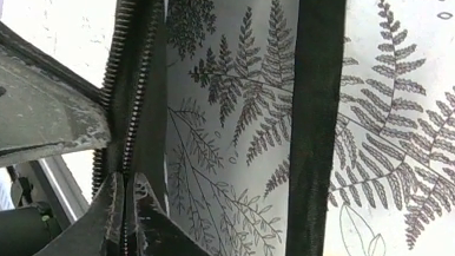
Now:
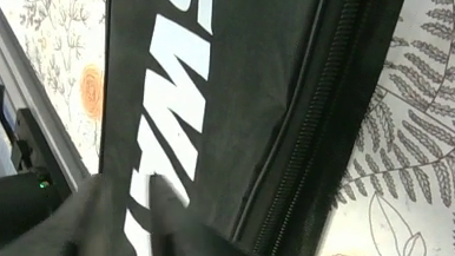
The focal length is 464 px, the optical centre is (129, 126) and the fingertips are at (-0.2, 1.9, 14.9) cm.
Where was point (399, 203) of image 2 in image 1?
[362, 210]
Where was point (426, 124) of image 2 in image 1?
[379, 144]
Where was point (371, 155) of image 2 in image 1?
[339, 172]
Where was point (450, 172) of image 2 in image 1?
[400, 182]
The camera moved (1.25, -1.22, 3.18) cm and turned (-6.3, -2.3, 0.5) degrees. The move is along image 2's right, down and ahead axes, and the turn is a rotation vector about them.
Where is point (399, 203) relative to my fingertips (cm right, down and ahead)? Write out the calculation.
Same point in image 1: (362, 210)
Lens distortion: small
Without the rotation = (362, 210) rotated by (6.3, 2.3, -0.5) degrees = (383, 157)
Disparity in y = 157 − 203 = -46 px
Pixels from centre = 157 − 126 = 31 px
Depth = (focal length × move down − pixels from centre × move ahead) / disparity = (464 × (-1.22) − 31 × 3.18) / (-46) = (-566.08 − 98.58) / (-46) = -664.66 / (-46) = 14.4 cm
Right of the camera = (x − centre x) × depth / focal length = (399 − 129) × 14.4 / 464 = 8.4 cm
Down from the camera = (y − centre y) × depth / focal length = (203 − 126) × 14.4 / 464 = 2.4 cm
Offset = (right, down, depth) − fingertips = (8.4, 2.4, 14.4) − (-0.2, 1.9, 14.9) = (8.6, 0.5, -0.5) cm
Between the fingers? no
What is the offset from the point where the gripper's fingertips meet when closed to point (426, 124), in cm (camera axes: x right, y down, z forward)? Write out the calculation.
Same point in image 1: (379, 144)
Lens distortion: small
Without the rotation = (379, 144) rotated by (6.3, 2.3, -0.5) degrees = (404, 90)
Disparity in y = 90 − 124 = -34 px
Pixels from centre = 90 − 126 = -36 px
Depth = (focal length × move down − pixels from centre × move ahead) / disparity = (464 × (-1.22) − (-36) × 3.18) / (-34) = (-566.08 − (-114.48)) / (-34) = -451.6 / (-34) = 13.3 cm
Right of the camera = (x − centre x) × depth / focal length = (426 − 129) × 13.3 / 464 = 8.5 cm
Down from the camera = (y − centre y) × depth / focal length = (124 − 126) × 13.3 / 464 = -0.1 cm
Offset = (right, down, depth) − fingertips = (8.5, -0.1, 13.3) − (-0.2, 1.9, 14.9) = (8.7, -2.0, -1.6) cm
Between the fingers? no
